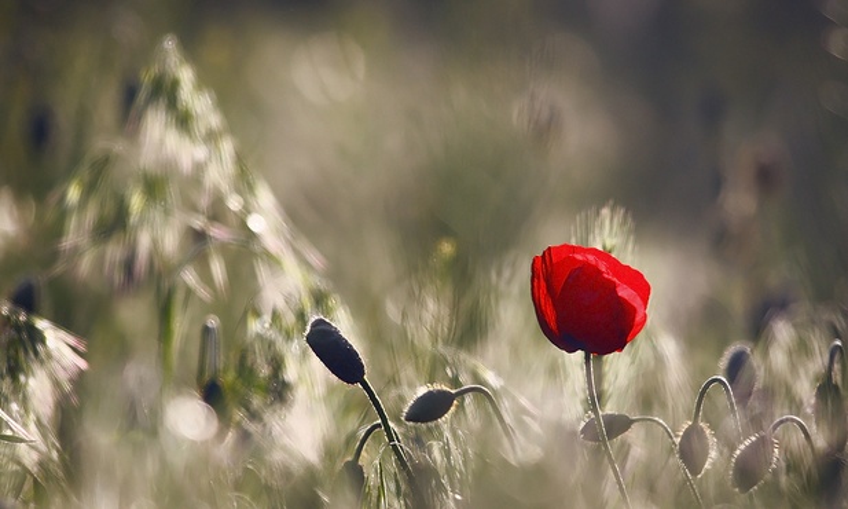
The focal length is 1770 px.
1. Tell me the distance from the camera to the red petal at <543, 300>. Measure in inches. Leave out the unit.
21.4
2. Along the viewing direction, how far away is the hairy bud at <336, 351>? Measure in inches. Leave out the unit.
21.0
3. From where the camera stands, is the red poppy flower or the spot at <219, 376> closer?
red poppy flower
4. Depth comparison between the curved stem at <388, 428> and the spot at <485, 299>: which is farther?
spot at <485, 299>
